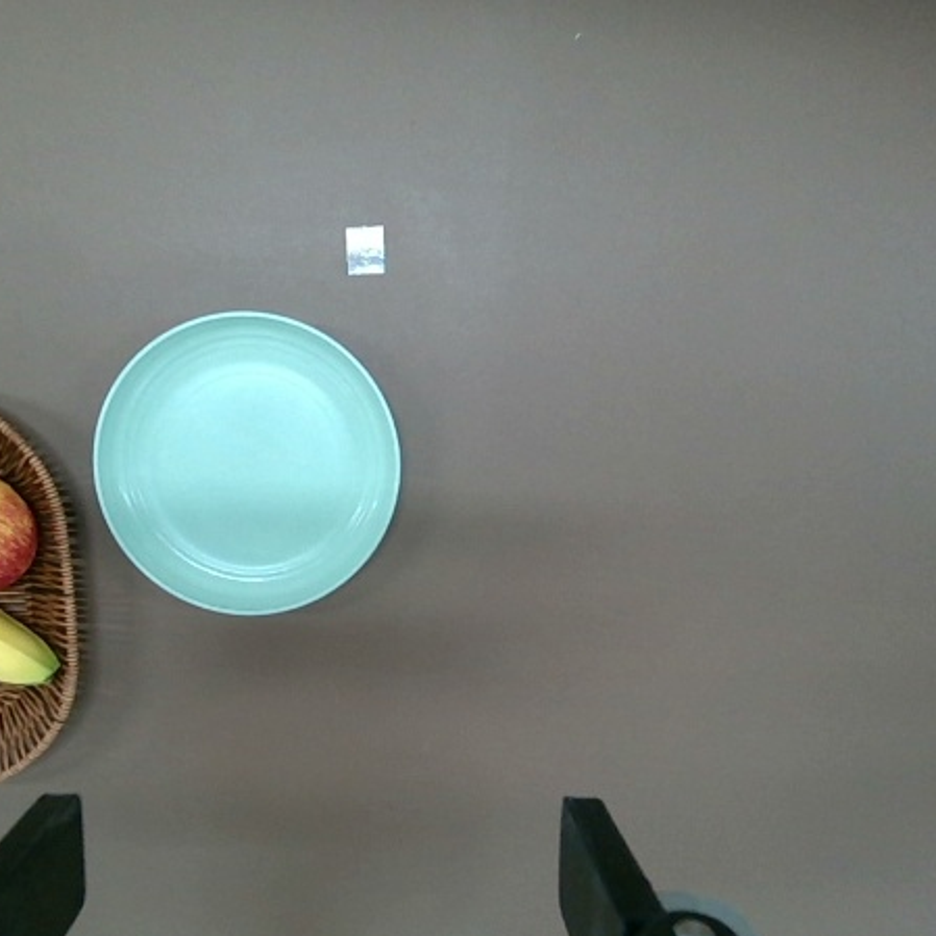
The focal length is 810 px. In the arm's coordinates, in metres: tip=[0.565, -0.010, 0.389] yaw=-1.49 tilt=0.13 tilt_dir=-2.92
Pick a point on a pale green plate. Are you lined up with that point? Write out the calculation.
Pale green plate: at (244, 461)
Where the gripper would land: (349, 478)
Error right in the image ≈ -0.069 m
Error up in the image ≈ 0.013 m
Image right, in the arm's axes = (cos(yaw), sin(yaw)) = (cos(-1.49), sin(-1.49)) = (0.081, -0.997)
Image up, in the arm's axes = (-sin(yaw), cos(yaw)) = (0.997, 0.081)
Move = error right * image right + error up * image up = -0.069 * (0.081, -0.997) + 0.013 * (0.997, 0.081) = (0.007, 0.070) m
New position = tip + move = (0.565, -0.010) + (0.007, 0.070) = (0.572, 0.060) m
Distance to move = sqrt(0.007^2 + 0.070^2) = 0.070 m
Lined up (within 0.02 m)? 0.070 >= 0.02, so no
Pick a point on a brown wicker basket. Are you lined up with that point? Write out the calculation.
Brown wicker basket: at (40, 709)
Where the gripper would land: (349, 478)
Error right in the image ≈ -0.214 m
Error up in the image ≈ -0.151 m
Image right, in the arm's axes = (cos(yaw), sin(yaw)) = (cos(-1.49), sin(-1.49)) = (0.081, -0.997)
Image up, in the arm's axes = (-sin(yaw), cos(yaw)) = (0.997, 0.081)
Move = error right * image right + error up * image up = -0.214 * (0.081, -0.997) + (-0.151) * (0.997, 0.081) = (-0.168, 0.201) m
New position = tip + move = (0.565, -0.010) + (-0.168, 0.201) = (0.397, 0.191) m
Distance to move = sqrt((-0.168)^2 + 0.201^2) = 0.262 m
Lined up (within 0.02 m)? 0.262 >= 0.02, so no
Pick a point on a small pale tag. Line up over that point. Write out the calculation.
Small pale tag: at (363, 251)
Where the gripper would land: (349, 478)
Error right in the image ≈ 0.012 m
Error up in the image ≈ 0.148 m
Image right, in the arm's axes = (cos(yaw), sin(yaw)) = (cos(-1.49), sin(-1.49)) = (0.081, -0.997)
Image up, in the arm's axes = (-sin(yaw), cos(yaw)) = (0.997, 0.081)
Move = error right * image right + error up * image up = 0.012 * (0.081, -0.997) + 0.148 * (0.997, 0.081) = (0.149, 0.000) m
New position = tip + move = (0.565, -0.010) + (0.149, 0.000) = (0.714, -0.010) m
Distance to move = sqrt(0.149^2 + 0.000^2) = 0.149 m
Lined up already (within 0.02 m)? 0.149 >= 0.02, so no
